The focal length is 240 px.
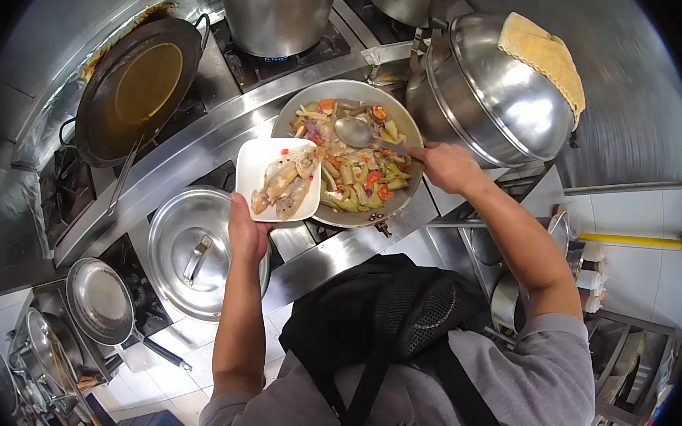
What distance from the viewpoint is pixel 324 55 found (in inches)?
20.60

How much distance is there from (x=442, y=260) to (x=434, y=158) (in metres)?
1.097

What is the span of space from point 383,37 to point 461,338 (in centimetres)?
72.9

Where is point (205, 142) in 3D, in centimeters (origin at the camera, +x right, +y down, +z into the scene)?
(-36.5, -19.7, 57.1)

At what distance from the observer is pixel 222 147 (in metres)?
0.588

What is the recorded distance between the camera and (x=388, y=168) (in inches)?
22.90

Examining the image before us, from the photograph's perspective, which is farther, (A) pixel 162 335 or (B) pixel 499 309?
(B) pixel 499 309

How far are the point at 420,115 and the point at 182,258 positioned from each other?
720 millimetres

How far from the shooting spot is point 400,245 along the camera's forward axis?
4.685ft

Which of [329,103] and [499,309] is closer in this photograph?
[329,103]

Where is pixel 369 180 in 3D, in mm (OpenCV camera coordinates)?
(69, -76, 576)

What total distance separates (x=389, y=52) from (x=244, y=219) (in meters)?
0.577

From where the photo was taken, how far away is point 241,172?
1.327 feet

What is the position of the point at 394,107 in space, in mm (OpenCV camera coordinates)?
(139, -274, 582)

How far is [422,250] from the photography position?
4.663ft

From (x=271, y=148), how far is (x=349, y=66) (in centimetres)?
32.2

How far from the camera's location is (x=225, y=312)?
352 millimetres

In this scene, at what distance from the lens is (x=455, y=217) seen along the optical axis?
1.221 meters

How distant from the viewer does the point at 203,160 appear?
581 mm

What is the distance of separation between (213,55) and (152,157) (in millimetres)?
316
